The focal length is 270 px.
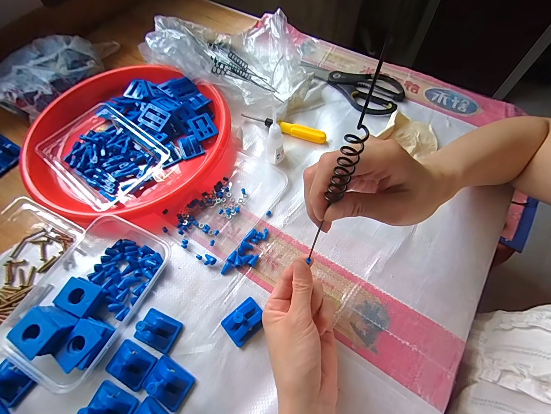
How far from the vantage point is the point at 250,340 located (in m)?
0.30

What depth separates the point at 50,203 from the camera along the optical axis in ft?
1.18

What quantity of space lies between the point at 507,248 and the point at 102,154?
2.863ft

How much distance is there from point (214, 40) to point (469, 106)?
1.597 feet

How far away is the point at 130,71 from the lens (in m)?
0.48

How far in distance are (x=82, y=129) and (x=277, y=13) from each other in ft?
1.21

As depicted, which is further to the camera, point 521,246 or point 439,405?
point 521,246

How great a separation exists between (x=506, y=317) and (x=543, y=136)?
20.8 cm

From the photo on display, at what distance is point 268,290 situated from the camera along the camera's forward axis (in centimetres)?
32.5

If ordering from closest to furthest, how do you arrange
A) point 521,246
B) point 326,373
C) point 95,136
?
point 326,373
point 95,136
point 521,246

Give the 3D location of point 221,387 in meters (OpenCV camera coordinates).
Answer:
(-0.056, 0.186, 0.279)

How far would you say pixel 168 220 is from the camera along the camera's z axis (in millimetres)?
374

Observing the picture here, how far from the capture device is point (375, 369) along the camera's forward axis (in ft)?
0.92

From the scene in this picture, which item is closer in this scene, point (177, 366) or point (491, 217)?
point (177, 366)

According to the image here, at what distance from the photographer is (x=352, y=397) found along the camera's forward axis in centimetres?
27.0

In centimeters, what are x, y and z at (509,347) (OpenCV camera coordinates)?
(22.2, 13.3, 25.7)

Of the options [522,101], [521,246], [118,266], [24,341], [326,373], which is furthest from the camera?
[522,101]

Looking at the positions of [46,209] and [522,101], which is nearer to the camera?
[46,209]

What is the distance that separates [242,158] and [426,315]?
1.033ft

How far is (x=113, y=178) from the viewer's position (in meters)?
0.40

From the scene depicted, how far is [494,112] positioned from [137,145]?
589 millimetres

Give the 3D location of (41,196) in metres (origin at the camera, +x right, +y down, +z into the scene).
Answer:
(-0.314, -0.015, 0.363)

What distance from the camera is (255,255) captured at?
344 millimetres
